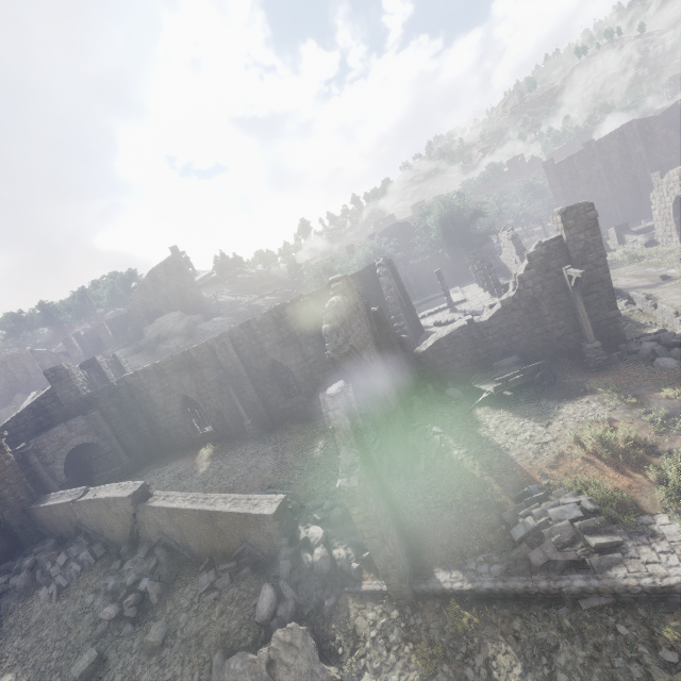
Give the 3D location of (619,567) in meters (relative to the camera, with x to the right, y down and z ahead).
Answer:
(6.33, 5.14, 7.71)

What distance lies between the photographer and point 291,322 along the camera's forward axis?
2002 centimetres

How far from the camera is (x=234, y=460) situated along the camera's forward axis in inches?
766

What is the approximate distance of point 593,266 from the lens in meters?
15.5

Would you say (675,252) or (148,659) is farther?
(675,252)

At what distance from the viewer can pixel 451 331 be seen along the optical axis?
1800cm

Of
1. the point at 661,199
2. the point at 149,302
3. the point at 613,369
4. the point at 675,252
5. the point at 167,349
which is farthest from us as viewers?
the point at 149,302

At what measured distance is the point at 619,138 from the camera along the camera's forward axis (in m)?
44.2

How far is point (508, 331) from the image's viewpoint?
1734cm

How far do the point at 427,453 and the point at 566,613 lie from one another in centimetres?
620

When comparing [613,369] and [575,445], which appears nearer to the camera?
[575,445]

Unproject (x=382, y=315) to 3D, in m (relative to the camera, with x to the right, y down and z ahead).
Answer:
(2.15, -1.28, 17.39)

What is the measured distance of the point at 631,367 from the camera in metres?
14.2

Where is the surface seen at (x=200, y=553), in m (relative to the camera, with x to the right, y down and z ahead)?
(-5.33, 8.13, 12.98)

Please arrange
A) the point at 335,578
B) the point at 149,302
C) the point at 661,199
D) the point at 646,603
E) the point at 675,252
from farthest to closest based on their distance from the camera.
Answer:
the point at 149,302 → the point at 661,199 → the point at 675,252 → the point at 335,578 → the point at 646,603

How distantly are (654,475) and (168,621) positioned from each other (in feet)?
51.1

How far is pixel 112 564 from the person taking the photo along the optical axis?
14406mm

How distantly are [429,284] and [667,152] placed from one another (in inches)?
1288

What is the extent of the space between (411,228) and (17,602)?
189 ft

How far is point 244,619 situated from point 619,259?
1476 inches

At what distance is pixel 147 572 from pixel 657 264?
36196 mm

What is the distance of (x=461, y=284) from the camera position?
42594 millimetres

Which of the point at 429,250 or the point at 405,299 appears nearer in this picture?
the point at 405,299
